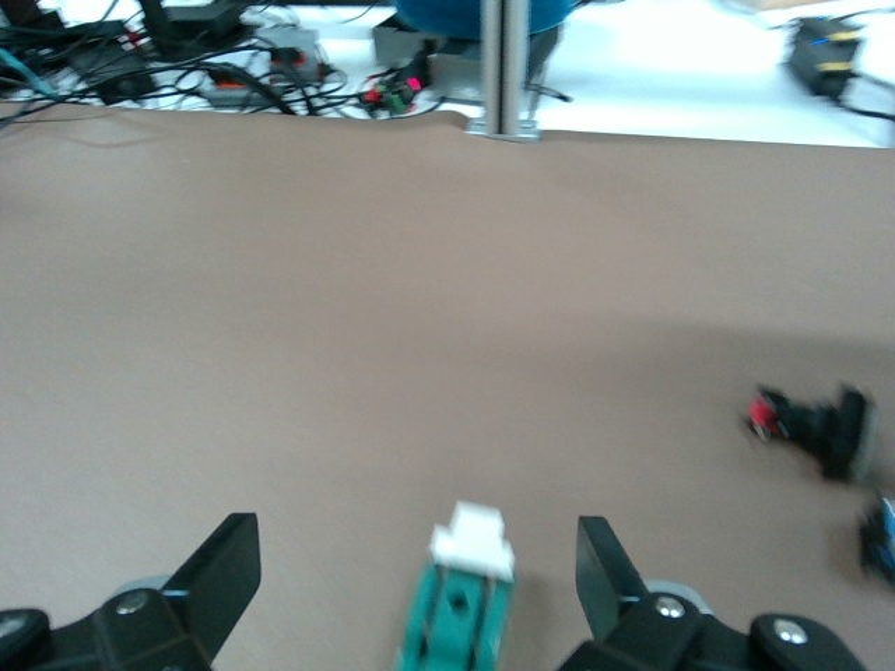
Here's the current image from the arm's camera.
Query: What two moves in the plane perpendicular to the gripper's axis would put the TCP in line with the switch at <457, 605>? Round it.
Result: right 1 cm, down 6 cm
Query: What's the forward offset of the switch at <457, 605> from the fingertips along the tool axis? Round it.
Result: 7 cm
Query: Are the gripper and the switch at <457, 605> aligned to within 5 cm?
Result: no
